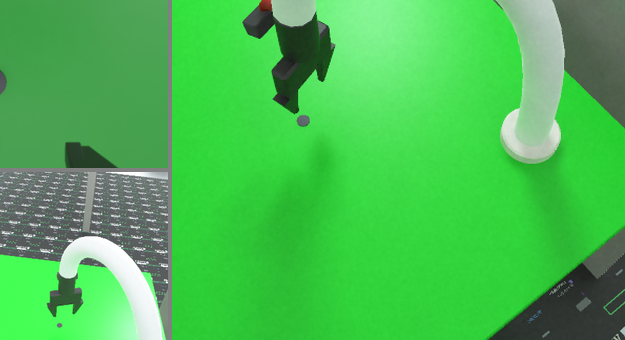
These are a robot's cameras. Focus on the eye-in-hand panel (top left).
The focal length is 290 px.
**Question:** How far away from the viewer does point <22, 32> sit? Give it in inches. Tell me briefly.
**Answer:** In this image, the depth of point <22, 32> is roughly 6.7 in.

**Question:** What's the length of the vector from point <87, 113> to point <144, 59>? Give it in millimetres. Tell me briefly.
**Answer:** From point <87, 113> to point <144, 59> it is 49 mm.

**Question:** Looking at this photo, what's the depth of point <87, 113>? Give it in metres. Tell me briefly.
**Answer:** From the viewpoint of this photo, point <87, 113> is 0.192 m away.

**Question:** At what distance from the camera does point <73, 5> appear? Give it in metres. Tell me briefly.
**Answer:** Along the camera's viewing axis, point <73, 5> is 0.169 m out.

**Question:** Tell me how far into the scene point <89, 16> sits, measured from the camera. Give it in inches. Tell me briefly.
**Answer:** The camera is separated from point <89, 16> by 6.8 in.

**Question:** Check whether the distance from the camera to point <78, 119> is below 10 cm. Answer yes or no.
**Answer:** No

